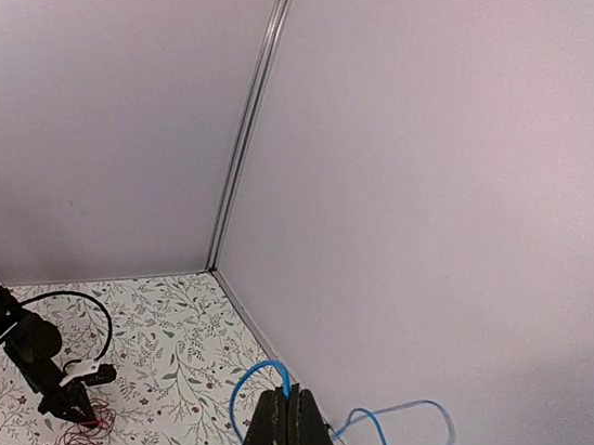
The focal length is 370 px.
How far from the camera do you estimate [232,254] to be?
3.456 feet

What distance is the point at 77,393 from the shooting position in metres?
0.489

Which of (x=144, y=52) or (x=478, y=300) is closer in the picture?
(x=478, y=300)

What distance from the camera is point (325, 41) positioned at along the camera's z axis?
730 millimetres

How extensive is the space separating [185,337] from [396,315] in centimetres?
50.4

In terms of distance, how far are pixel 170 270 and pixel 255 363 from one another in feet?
1.402

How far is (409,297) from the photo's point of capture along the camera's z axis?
592 millimetres

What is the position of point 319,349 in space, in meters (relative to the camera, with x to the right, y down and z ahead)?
(0.049, 0.274, 0.768)

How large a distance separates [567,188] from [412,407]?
436 mm

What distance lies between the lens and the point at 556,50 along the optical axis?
373mm

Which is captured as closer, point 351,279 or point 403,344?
point 403,344

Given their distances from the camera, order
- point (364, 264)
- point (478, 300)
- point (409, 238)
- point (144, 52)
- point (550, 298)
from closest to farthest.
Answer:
point (550, 298) < point (478, 300) < point (409, 238) < point (364, 264) < point (144, 52)

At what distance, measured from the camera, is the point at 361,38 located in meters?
0.653

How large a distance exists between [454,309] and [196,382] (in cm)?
54.3

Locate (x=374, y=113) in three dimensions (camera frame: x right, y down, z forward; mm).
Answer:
(141, -197, 641)

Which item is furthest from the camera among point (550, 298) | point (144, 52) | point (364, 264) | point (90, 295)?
point (90, 295)

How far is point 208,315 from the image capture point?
92.9cm

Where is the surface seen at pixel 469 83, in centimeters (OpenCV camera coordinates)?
(26.1, -20.6, 48.7)

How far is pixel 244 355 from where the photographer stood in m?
0.844

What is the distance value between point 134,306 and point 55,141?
1.478 ft

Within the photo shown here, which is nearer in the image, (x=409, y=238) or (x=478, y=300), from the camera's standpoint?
(x=478, y=300)

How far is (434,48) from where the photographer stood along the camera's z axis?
530 millimetres

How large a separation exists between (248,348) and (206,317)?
5.46 inches
